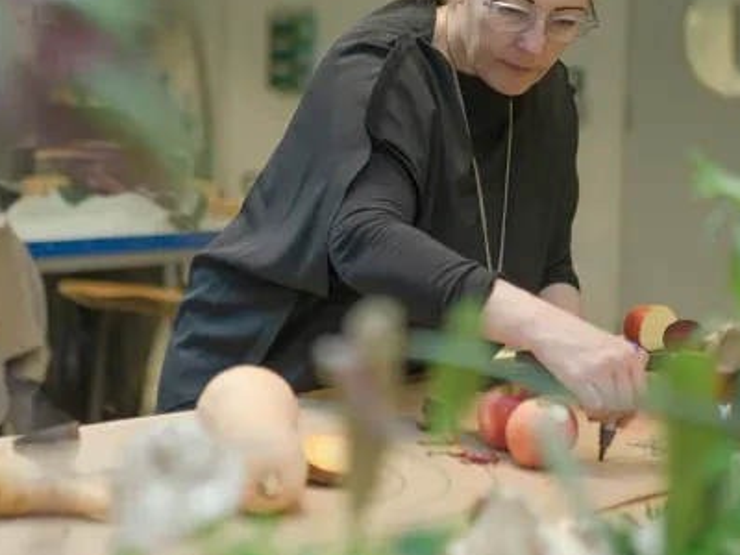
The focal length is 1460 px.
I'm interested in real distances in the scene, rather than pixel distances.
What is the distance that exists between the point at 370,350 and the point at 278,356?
112cm

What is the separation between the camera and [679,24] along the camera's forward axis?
4.82 meters

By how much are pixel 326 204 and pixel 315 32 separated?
4700mm

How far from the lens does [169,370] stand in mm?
1706

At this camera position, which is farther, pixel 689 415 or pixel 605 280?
pixel 605 280

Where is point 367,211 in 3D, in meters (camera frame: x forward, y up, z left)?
(1.49, 0.07, 0.00)

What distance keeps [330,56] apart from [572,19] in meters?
0.27

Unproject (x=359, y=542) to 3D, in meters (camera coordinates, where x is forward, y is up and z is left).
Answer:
(0.52, -0.09, 0.00)

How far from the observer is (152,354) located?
3.66m

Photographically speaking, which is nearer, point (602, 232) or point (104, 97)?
point (104, 97)

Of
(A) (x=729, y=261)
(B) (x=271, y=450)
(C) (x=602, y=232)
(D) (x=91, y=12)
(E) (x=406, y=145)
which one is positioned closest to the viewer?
(D) (x=91, y=12)

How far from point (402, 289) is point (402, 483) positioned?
0.24 metres

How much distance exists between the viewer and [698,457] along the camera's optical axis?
58 cm

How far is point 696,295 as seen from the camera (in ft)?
15.5

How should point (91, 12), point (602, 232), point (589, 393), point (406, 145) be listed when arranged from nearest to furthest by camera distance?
1. point (91, 12)
2. point (589, 393)
3. point (406, 145)
4. point (602, 232)

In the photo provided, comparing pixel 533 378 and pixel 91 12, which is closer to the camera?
pixel 91 12

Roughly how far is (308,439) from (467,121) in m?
0.57

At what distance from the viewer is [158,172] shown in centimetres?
55

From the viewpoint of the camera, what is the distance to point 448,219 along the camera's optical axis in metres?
1.66

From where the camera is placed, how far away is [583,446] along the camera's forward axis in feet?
4.61

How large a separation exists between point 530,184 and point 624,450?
48 centimetres

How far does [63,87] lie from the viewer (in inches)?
19.6

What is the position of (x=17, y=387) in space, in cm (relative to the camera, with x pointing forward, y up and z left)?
(286, -21, 69)
